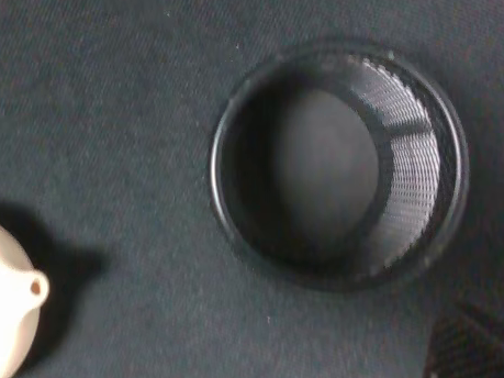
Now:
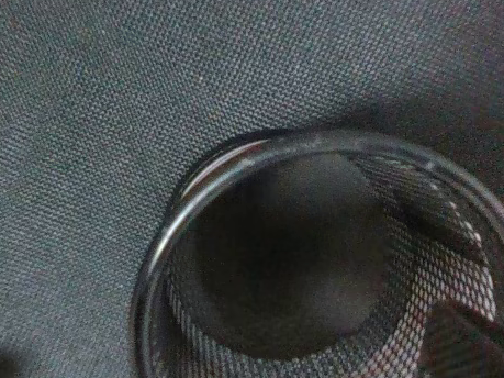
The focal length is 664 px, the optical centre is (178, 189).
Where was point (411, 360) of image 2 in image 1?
[395, 231]
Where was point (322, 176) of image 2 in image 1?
[327, 115]
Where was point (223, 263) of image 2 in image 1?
[256, 181]
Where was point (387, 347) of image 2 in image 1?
[378, 231]
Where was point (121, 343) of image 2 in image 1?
[181, 245]
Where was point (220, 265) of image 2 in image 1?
[254, 183]
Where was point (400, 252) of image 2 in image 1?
[386, 167]
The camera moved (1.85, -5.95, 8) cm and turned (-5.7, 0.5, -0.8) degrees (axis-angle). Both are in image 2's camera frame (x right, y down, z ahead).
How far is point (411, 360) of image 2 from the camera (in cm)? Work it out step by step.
Match in image 1: (395, 231)
Lens distortion: small
Without the rotation = (395, 231) rotated by (5.7, -0.5, 0.8) degrees = (388, 168)
Disparity in y = 168 - 360 = -192 px
Pixels from centre = 168 - 189 = -21 px
Depth = (focal length * move down - pixels from centre * move ahead) / disparity = (664 * (-5.95) - (-21) * 8) / (-192) = (-3950.8 - (-168)) / (-192) = -3782.8 / (-192) = 19.7 cm
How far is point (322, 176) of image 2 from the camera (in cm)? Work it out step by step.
Match in image 1: (327, 115)
Lens distortion: small
Without the rotation = (327, 115) rotated by (5.7, -0.5, 0.8) degrees = (325, 49)
Disparity in y = 49 - 176 = -127 px
Pixels from centre = 49 - 189 = -140 px
Depth = (focal length * move down - pixels from centre * move ahead) / disparity = (664 * (-5.95) - (-140) * 8) / (-127) = (-3950.8 - (-1120)) / (-127) = -2830.8 / (-127) = 22.3 cm
